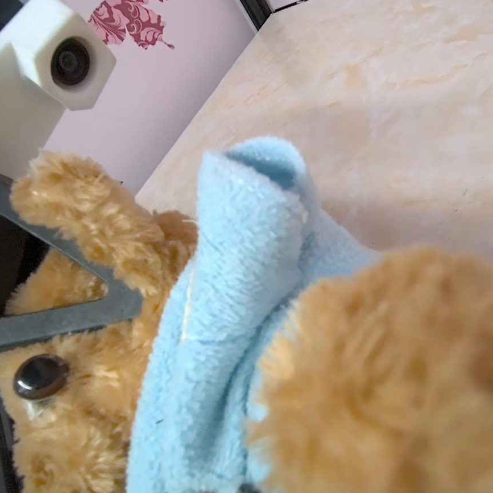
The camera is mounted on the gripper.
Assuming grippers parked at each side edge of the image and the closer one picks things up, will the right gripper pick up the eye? no
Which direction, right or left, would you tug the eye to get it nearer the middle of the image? right
